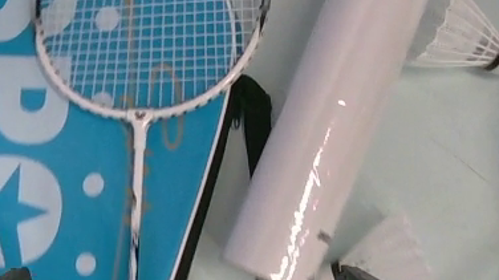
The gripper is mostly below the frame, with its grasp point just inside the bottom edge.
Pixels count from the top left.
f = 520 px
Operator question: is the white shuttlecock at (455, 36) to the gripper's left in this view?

no

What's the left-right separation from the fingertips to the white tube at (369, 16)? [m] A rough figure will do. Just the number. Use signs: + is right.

0.12

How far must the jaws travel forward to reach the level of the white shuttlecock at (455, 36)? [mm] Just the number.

227

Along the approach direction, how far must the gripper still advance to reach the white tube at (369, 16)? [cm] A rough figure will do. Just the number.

23

